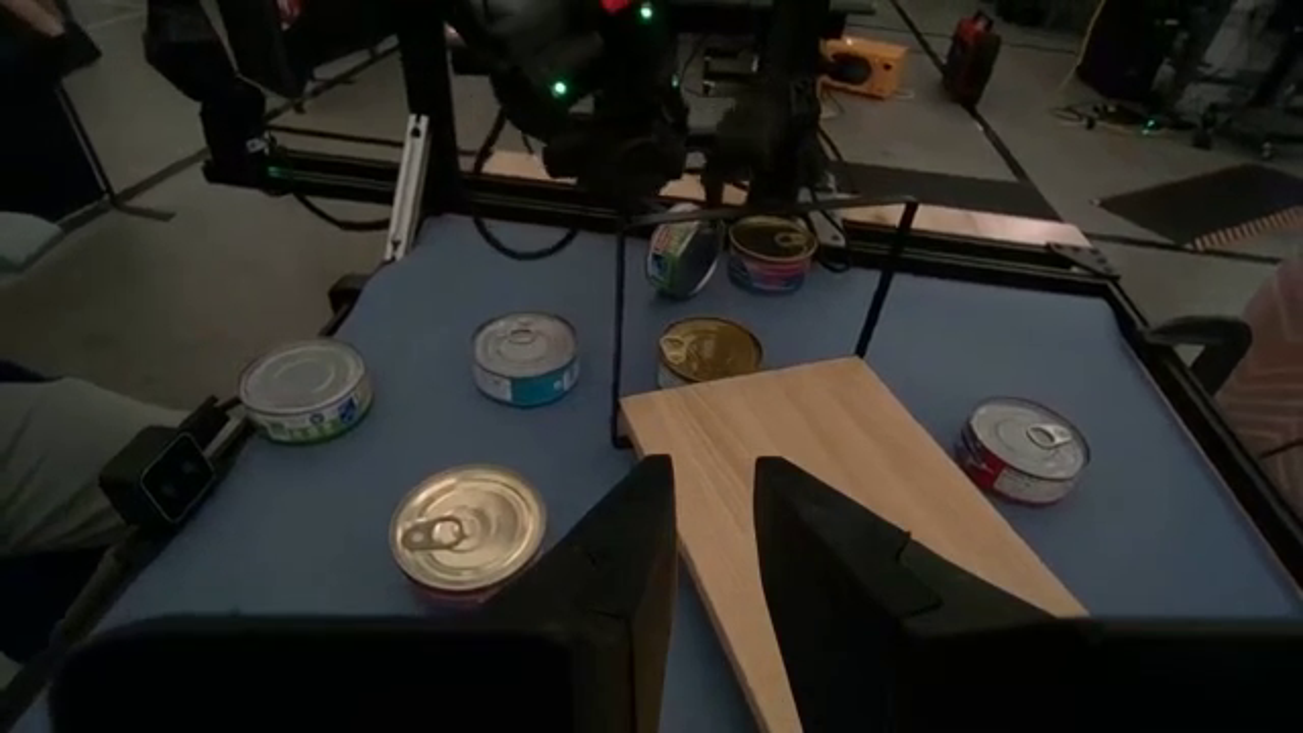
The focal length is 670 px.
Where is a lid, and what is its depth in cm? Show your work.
Pixel: (469, 526)
Edges: (394, 553), (539, 504)
Size in pixels = √((539 - 394)² + (553 - 504)²) = 153 px
Physical size ≈ 8.1 cm
Distance from the camera = focal length · physical size / size in pixels = 670 · 8.1 / 153 = 35.5 cm
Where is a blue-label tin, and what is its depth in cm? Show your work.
Pixel: (526, 345)
Edges: (475, 360), (577, 360)
Size in pixels = 577 - 475 = 102 px
Physical size ≈ 7.6 cm
Distance from the camera = focal length · physical size / size in pixels = 670 · 7.6 / 102 = 49.9 cm
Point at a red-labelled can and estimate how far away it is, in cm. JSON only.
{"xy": [1021, 448], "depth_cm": 47.2}
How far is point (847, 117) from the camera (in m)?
3.640
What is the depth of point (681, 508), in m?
0.387
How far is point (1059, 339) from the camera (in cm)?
63.2
